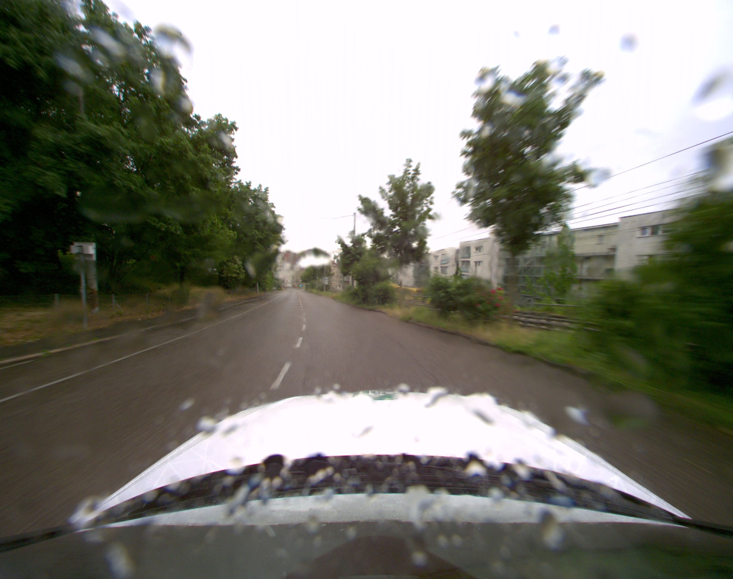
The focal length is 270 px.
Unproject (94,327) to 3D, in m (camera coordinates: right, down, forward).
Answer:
(-10.67, 1.50, 10.56)

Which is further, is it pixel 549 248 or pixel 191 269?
pixel 549 248

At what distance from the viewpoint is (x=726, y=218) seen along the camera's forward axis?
2680mm

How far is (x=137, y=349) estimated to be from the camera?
7.54 m

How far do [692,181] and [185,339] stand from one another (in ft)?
38.3

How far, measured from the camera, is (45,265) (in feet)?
35.2

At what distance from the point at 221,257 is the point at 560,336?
1928 centimetres

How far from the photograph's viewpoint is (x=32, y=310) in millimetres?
10604

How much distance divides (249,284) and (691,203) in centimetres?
4553

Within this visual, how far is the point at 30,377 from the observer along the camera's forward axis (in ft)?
17.4

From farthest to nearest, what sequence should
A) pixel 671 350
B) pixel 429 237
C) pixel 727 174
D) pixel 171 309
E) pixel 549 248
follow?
pixel 549 248
pixel 171 309
pixel 429 237
pixel 671 350
pixel 727 174

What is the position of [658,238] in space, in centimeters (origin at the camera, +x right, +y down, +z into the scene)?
(342, -58, 326)

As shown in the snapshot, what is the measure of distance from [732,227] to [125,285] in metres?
25.2

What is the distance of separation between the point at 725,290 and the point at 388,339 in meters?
6.41

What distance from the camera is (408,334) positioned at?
8.86 meters

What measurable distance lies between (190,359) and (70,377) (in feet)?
6.28

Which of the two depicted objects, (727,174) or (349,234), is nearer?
(727,174)

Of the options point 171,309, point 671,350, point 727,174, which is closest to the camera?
point 727,174

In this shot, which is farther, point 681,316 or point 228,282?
point 228,282

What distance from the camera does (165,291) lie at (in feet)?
69.4

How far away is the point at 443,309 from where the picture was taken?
11001mm

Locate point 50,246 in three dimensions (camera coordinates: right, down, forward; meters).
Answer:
(-12.05, -1.52, 10.30)

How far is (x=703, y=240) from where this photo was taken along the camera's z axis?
3504 mm
